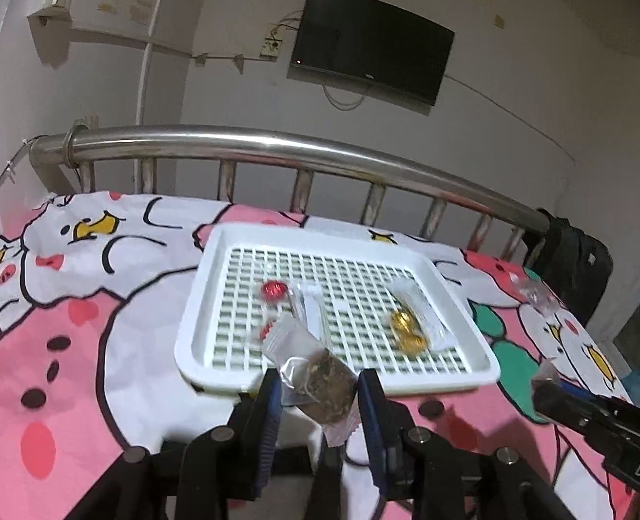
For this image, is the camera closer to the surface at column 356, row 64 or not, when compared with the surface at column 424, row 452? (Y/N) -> N
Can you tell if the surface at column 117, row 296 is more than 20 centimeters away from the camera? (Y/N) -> Y
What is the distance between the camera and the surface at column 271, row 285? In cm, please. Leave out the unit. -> 30.5
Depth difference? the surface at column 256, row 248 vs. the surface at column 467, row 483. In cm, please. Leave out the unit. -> 34.2
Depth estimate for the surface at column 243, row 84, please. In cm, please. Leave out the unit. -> 125.8
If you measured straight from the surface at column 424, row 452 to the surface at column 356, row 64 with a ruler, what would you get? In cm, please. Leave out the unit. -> 151.4
